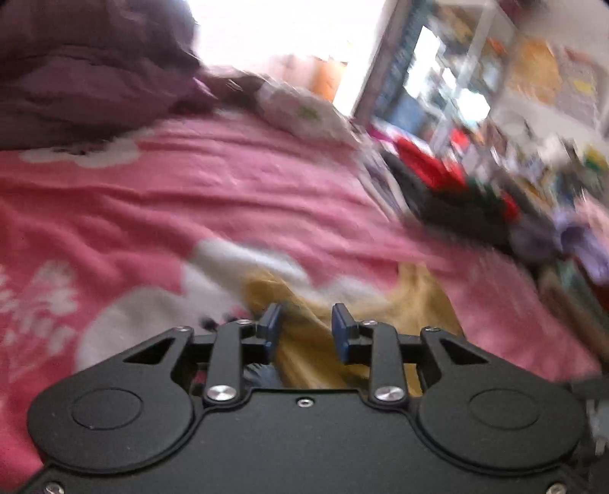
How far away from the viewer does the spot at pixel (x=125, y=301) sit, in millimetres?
137 millimetres

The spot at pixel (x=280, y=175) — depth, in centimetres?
36.4 centimetres

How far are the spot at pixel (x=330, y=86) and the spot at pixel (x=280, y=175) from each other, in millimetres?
2896 millimetres

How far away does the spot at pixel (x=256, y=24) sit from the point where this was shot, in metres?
2.410 metres

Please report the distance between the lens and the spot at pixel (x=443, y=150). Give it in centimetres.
156.6 centimetres

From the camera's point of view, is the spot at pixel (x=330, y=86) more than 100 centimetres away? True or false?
true

